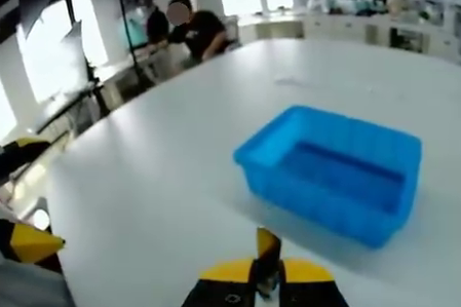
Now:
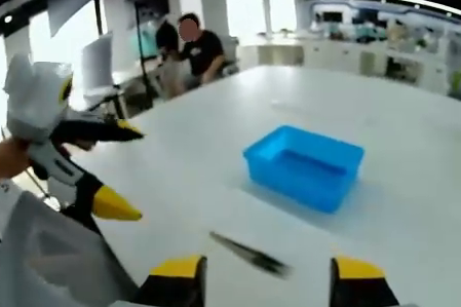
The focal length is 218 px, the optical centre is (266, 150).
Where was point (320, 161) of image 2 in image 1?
[354, 157]
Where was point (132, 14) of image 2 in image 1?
[117, 4]
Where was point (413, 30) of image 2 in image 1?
[413, 3]
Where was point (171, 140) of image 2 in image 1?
[149, 137]
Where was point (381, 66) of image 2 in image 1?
[385, 38]
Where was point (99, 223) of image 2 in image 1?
[63, 260]
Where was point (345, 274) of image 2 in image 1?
on the gripper
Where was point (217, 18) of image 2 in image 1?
[210, 1]
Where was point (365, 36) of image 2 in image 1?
[365, 10]
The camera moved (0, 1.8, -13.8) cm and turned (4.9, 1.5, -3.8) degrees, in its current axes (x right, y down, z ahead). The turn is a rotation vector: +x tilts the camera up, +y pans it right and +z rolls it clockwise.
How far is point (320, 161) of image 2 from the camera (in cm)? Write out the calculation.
Same point in image 1: (354, 157)
Lens distortion: too large to triangulate
Depth ≈ 40.0 cm
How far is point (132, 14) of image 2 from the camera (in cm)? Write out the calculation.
Same point in image 1: (117, 4)
Lens distortion: too large to triangulate
Depth ≈ 133.3 cm
